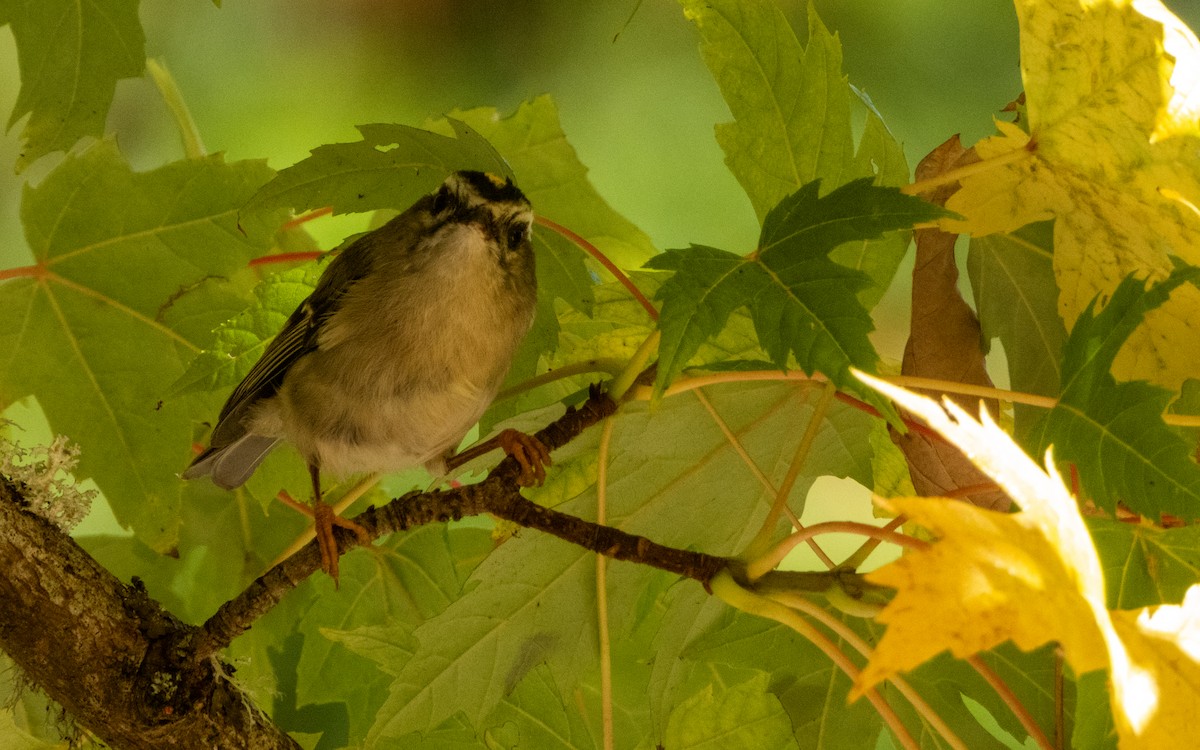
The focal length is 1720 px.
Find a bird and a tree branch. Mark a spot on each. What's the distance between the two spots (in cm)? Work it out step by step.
Bird: pixel (394, 350), depth ≈ 38.0 cm
Tree branch: pixel (461, 508), depth ≈ 33.1 cm
Offset in the image plane ≈ 3.6 cm
Depth offset = 38.0 − 33.1 = 4.9 cm
Straight-line distance = √(offset in the image plane² + depth offset²) = √(3.6² + 4.9²) = 6.1 cm
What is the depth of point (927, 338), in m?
0.352
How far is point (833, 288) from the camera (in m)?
0.285
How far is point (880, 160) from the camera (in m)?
0.346
